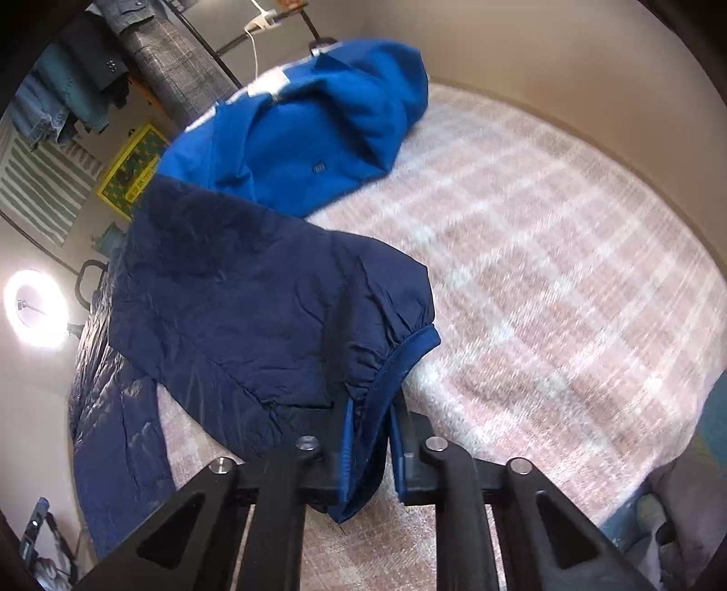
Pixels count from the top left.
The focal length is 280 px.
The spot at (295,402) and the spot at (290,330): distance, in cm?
approx 4.7 cm
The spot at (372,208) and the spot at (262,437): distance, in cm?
approx 18.0 cm
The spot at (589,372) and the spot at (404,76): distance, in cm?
approx 29.7 cm
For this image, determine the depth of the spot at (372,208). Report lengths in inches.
8.2 in from the camera.
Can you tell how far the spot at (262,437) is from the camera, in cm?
That's 15.2 cm.
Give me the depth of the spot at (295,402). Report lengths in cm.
Its depth is about 15.1 cm.
